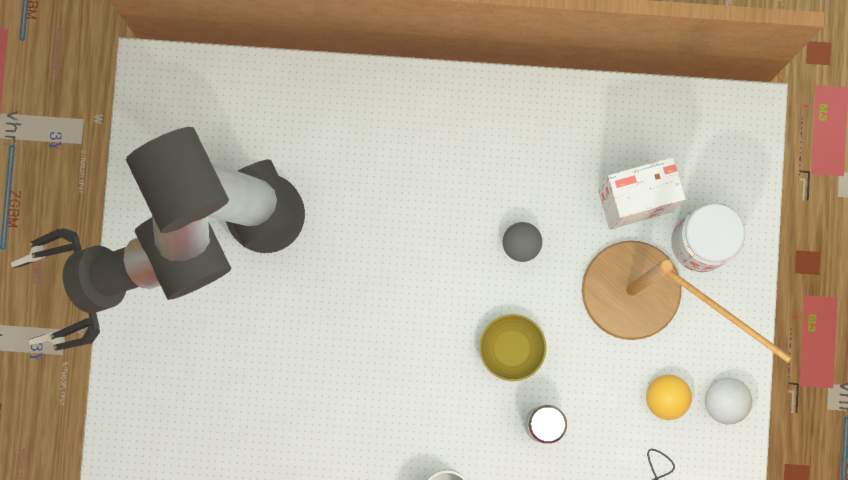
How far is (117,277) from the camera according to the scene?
2.429 meters

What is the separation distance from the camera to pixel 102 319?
2.832 metres

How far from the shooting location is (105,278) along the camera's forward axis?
2440 millimetres

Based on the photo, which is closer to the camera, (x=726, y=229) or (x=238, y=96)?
(x=726, y=229)

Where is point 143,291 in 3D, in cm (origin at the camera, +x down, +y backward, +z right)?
(7.4, -283.5, -40.6)

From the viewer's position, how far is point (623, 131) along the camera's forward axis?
2854 mm

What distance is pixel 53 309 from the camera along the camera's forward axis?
353.4 centimetres

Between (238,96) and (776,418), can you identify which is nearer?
(238,96)

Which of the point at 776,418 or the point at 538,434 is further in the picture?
the point at 776,418

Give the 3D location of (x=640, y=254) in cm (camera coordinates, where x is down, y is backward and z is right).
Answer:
(2.1, -282.2, 31.2)

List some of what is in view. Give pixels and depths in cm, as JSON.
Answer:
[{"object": "can", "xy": [545, 424], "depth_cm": 268.0}]

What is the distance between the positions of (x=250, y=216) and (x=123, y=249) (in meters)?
0.196

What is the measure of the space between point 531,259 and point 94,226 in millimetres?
1058

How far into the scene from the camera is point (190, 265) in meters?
2.349

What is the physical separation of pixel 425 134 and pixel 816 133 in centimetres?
100.0

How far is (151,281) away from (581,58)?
896 millimetres

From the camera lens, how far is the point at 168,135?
7.268 ft

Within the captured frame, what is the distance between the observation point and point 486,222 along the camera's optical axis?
2.842 metres
